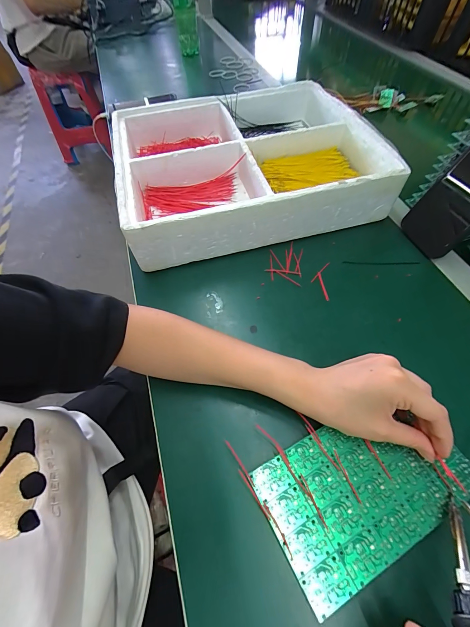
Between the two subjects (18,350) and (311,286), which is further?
(311,286)

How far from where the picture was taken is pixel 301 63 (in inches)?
50.15

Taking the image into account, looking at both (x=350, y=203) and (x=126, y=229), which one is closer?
(x=126, y=229)

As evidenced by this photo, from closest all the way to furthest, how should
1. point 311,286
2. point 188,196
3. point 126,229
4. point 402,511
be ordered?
point 402,511
point 126,229
point 311,286
point 188,196

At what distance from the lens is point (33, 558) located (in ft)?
0.537

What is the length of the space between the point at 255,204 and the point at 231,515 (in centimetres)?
32.7

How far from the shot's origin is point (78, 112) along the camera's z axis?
2137 millimetres

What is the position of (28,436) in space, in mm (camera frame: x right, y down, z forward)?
(-150, 89, 204)

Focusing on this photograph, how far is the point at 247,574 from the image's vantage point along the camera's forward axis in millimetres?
228

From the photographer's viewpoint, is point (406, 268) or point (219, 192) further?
point (219, 192)

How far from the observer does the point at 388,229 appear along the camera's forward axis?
419 mm

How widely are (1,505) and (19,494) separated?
12mm

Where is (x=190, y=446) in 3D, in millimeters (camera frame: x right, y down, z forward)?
(-43, 130, 274)

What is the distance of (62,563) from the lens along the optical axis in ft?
0.625

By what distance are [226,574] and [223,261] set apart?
1.103ft

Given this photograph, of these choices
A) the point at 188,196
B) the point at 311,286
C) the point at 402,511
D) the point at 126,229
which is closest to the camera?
the point at 402,511

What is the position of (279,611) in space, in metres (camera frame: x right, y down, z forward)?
(0.033, 0.224, 0.212)

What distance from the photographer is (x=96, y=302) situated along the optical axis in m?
0.269

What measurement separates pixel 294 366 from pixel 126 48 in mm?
1280

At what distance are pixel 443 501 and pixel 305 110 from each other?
0.626 m

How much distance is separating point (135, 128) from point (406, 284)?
1.706 feet

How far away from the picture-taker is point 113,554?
0.847 feet

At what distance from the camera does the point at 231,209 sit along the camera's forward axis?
0.338 meters
